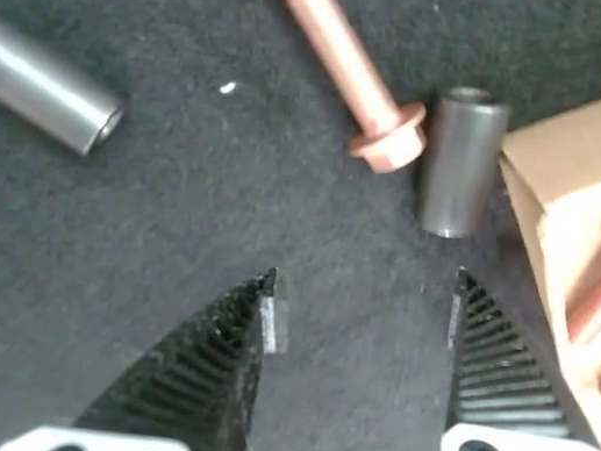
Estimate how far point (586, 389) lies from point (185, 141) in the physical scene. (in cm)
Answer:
I get 15.4 cm.
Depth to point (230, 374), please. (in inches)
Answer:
3.9 in or so.
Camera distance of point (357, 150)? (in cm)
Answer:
It's roughly 13.6 cm from the lens.
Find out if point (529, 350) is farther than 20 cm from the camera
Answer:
Nope
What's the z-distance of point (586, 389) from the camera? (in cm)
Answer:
I'd estimate 17.9 cm.
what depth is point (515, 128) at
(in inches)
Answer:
Maybe 5.6 in.
